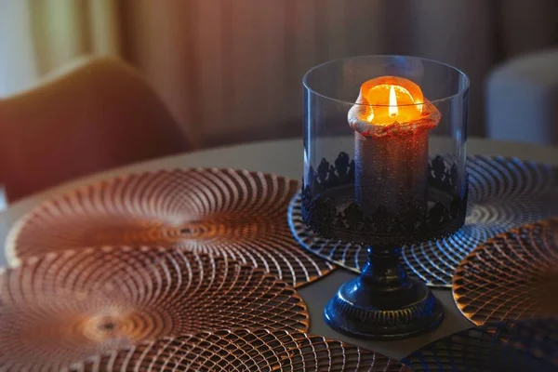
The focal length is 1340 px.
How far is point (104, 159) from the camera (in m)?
2.025
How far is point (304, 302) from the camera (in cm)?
133.7
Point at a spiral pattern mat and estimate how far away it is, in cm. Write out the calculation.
Pixel: (176, 219)
Endpoints: (25, 217), (332, 267)
Apparent span = √((332 − 25)² + (267 − 217)²) = 311 px
True span ≈ 35.7 cm
Depth = focal length × true span / apparent span = 1340 × 35.7 / 311 = 153.8 cm
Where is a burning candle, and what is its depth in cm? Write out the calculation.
Pixel: (391, 145)
Endpoints: (391, 76), (394, 214)
Apparent span = √((394 − 391)² + (214 − 76)²) = 138 px
True span ≈ 12.9 cm
Depth = focal length × true span / apparent span = 1340 × 12.9 / 138 = 125.3 cm
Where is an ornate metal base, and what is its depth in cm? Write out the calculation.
Pixel: (383, 301)
Endpoints: (327, 303), (439, 301)
Apparent span = √((439 − 327)² + (303 − 301)²) = 112 px
True span ≈ 10.8 cm
Depth = focal length × true span / apparent span = 1340 × 10.8 / 112 = 129.2 cm
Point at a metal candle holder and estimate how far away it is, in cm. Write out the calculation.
Pixel: (385, 181)
Endpoints: (382, 338), (385, 56)
Apparent span = √((385 − 382)² + (338 − 56)²) = 282 px
True span ≈ 27.0 cm
Depth = focal length × true span / apparent span = 1340 × 27.0 / 282 = 128.3 cm
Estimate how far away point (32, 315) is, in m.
1.337
